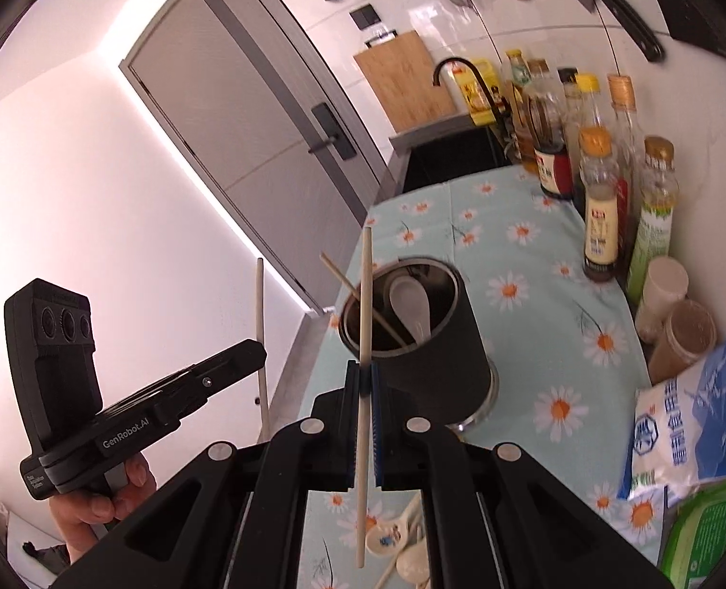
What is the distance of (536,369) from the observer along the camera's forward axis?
283 millimetres

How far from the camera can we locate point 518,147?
1.852ft

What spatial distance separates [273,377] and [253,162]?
4.088ft

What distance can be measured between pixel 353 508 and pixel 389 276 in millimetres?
264

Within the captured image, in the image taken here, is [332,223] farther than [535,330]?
Yes

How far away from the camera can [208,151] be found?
1.230m

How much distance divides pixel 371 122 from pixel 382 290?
1.020 m

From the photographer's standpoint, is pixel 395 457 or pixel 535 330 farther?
pixel 535 330

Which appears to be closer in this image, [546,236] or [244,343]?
[244,343]

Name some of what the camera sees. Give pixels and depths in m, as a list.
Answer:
- holder [433,357]: 0.200 m

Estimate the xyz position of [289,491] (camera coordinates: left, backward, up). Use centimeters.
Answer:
(1.6, -5.2, -4.3)

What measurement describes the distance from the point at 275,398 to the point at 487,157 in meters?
1.718

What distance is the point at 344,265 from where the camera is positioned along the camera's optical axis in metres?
1.677

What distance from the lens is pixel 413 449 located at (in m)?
0.072

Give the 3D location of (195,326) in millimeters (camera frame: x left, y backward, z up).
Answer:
(845, -1306, -162)

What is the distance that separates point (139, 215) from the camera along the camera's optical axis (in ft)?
3.521

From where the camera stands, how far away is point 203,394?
13.0 cm

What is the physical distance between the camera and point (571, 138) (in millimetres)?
312
